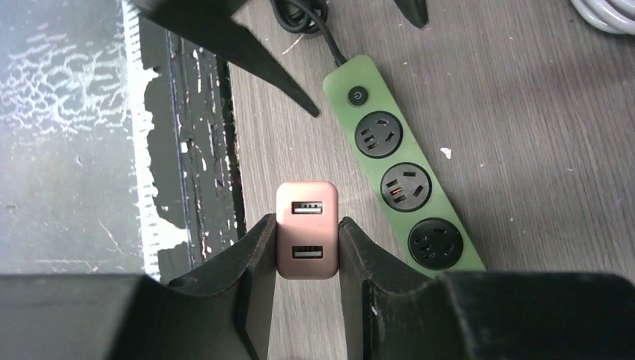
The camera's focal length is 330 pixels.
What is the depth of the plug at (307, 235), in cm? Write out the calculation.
Physical size ≈ 3.9 cm
Endpoints: (307, 181), (307, 278)
Size in pixels = 278 - 181 = 97 px
Distance from the camera = focal length × physical size / size in pixels = 330 × 3.9 / 97 = 13.3 cm
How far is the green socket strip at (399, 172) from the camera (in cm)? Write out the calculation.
Physical size ≈ 4.3 cm
Endpoints: (373, 187), (426, 159)
Size in pixels = √((426 - 373)² + (187 - 159)²) = 60 px
Distance from the camera = focal length × physical size / size in pixels = 330 × 4.3 / 60 = 23.6 cm
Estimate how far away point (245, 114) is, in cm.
32.6
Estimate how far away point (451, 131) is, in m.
0.26
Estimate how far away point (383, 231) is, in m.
0.27
